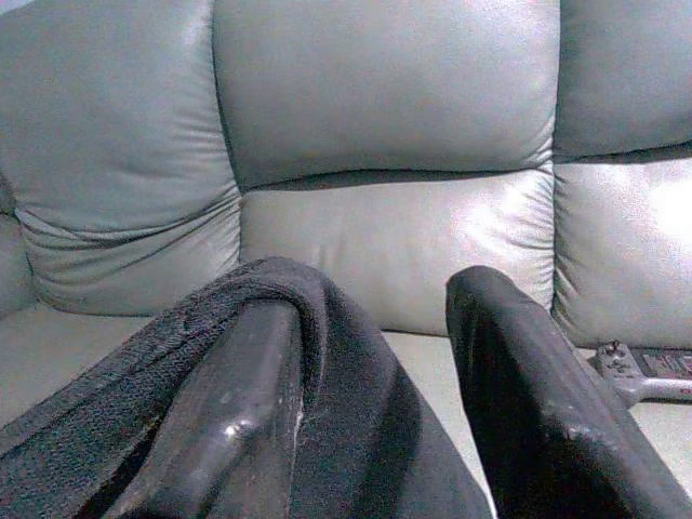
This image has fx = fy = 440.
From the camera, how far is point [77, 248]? 84.2 cm
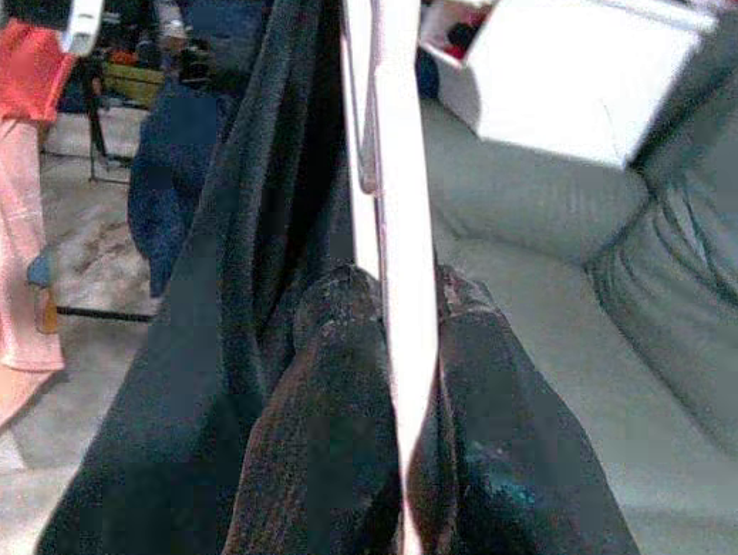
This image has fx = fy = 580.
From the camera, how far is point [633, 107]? 107.2 cm
